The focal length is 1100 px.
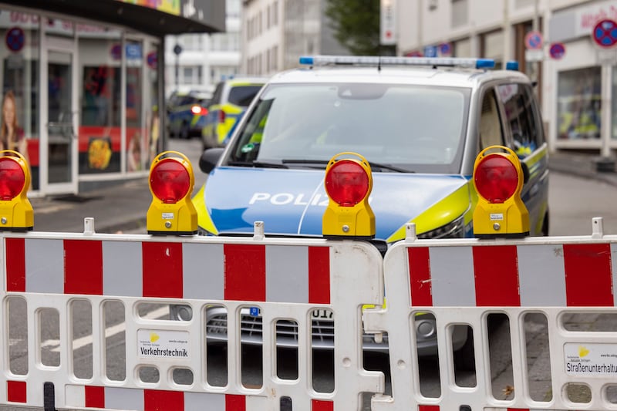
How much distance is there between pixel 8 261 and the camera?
188 inches

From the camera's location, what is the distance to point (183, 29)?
814 inches

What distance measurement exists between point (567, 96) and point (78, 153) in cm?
1710

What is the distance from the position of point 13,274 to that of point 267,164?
261 cm

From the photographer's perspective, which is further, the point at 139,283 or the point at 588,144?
the point at 588,144

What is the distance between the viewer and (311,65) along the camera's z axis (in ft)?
29.0

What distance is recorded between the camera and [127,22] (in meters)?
18.8

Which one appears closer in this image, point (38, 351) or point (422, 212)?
point (38, 351)

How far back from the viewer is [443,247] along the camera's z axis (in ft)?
14.1

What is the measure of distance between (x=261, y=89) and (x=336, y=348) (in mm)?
4048

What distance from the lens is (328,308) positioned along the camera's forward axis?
14.4 feet

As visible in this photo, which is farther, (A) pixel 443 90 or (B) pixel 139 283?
(A) pixel 443 90

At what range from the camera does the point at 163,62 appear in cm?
2095

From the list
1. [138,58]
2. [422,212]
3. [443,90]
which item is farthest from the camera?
[138,58]

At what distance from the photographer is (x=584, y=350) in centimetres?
421

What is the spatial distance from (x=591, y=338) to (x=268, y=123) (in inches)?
152

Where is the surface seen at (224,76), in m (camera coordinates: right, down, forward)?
(-2.07, -3.16, 27.11)

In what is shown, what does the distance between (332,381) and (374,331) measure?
3.45 feet

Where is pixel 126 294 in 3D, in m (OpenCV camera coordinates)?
(-0.77, 0.38, 4.66)

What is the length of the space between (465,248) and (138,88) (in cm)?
1598

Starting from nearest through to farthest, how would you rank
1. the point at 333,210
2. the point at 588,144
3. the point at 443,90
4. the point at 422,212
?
1. the point at 333,210
2. the point at 422,212
3. the point at 443,90
4. the point at 588,144

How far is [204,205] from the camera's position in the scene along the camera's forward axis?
638cm

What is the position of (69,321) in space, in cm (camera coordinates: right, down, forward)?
(-103, 50, 473)
